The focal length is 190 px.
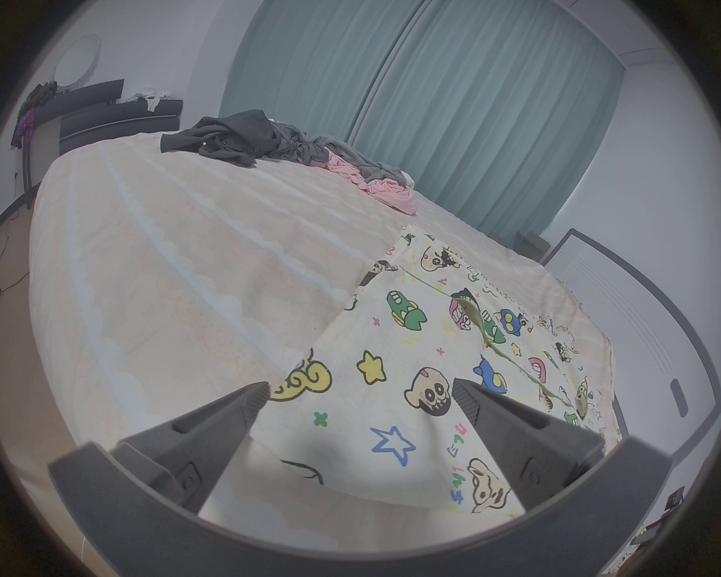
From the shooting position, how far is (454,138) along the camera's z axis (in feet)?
3.556

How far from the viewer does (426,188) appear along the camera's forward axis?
1.342 metres

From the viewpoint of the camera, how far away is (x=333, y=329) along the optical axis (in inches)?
4.87

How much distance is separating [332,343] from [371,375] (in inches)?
1.26

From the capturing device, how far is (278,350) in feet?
0.358

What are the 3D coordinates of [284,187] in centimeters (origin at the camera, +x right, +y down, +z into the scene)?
(-13.1, -17.8, 30.6)

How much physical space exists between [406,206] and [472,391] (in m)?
0.501

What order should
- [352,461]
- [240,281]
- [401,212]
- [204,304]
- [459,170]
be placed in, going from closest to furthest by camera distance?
[352,461], [204,304], [240,281], [401,212], [459,170]

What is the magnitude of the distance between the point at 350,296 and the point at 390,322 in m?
0.043

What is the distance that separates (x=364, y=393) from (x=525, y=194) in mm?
1847

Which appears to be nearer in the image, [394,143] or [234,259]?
[234,259]

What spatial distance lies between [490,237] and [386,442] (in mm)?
1785

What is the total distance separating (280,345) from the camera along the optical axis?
11.2 centimetres

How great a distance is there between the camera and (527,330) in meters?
0.282

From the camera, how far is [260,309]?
12.3cm

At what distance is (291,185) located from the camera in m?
0.326

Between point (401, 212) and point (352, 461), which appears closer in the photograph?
point (352, 461)

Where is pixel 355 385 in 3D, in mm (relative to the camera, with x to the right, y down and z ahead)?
(-3, 58, 108)

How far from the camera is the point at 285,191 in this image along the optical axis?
0.965ft

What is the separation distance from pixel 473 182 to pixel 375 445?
1657 millimetres

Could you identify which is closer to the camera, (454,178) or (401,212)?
(401,212)

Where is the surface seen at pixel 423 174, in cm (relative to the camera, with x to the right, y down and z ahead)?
(48.2, -85.7, 129.2)

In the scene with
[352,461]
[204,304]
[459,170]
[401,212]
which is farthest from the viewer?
[459,170]
